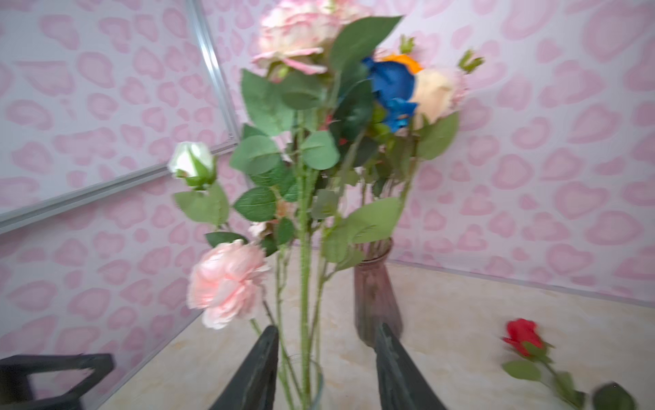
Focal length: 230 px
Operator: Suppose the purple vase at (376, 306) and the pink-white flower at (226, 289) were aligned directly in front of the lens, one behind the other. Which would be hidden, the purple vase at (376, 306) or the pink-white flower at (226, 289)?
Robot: the purple vase
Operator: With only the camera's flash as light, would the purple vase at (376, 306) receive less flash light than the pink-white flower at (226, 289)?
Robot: yes
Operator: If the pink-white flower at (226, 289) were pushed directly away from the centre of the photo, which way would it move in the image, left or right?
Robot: left
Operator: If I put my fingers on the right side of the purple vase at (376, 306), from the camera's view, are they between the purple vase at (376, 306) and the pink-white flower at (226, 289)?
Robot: no
